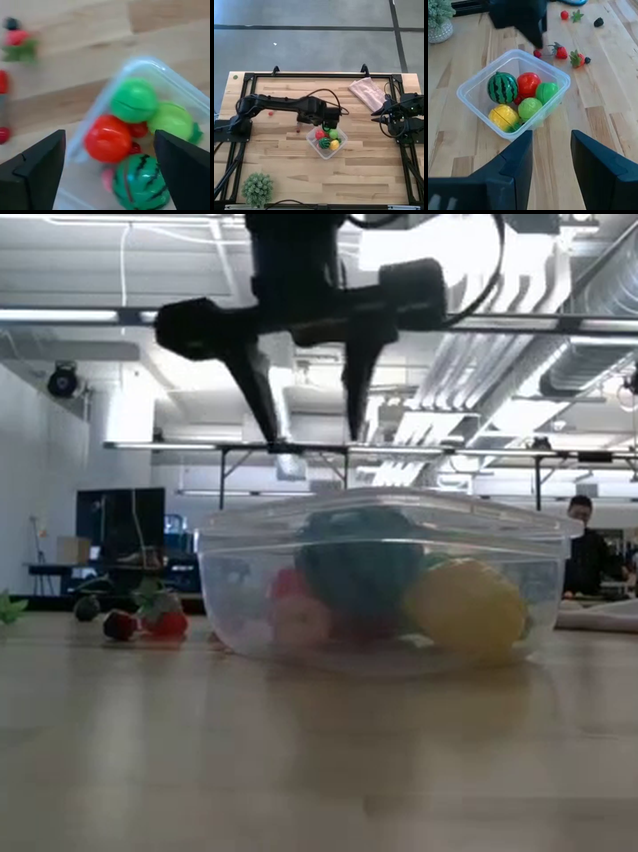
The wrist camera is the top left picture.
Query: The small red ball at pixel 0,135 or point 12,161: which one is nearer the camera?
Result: That would be point 12,161.
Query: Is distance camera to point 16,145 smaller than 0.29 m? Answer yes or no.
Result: yes
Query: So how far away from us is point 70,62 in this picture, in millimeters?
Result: The camera is 228 mm from point 70,62.
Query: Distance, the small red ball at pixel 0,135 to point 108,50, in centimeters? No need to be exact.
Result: Best guess: 17 cm.
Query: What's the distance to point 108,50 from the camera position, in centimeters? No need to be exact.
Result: Estimated at 23 cm.
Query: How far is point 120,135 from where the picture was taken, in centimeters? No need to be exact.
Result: I'd say 20 cm.
